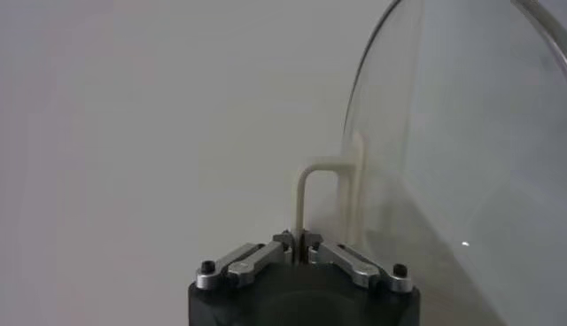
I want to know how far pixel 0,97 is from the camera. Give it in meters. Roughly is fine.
0.46 m
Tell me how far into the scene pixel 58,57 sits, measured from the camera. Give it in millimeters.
444 mm
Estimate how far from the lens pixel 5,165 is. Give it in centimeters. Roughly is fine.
46 cm
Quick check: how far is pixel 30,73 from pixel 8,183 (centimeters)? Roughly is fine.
18 cm
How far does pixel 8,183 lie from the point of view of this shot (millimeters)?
459 mm
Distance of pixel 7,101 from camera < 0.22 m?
no
